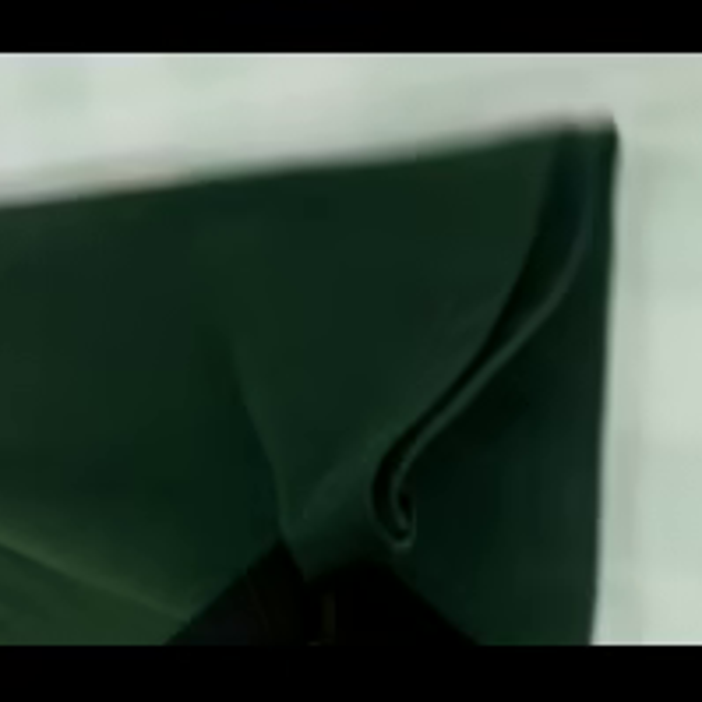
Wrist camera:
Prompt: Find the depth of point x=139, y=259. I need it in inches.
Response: 11.5in

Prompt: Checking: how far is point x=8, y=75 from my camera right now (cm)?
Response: 32.7cm

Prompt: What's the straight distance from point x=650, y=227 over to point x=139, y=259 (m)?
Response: 0.172m

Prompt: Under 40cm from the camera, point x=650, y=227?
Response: Yes

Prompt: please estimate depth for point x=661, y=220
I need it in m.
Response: 0.213m

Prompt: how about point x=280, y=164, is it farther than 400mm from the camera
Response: No

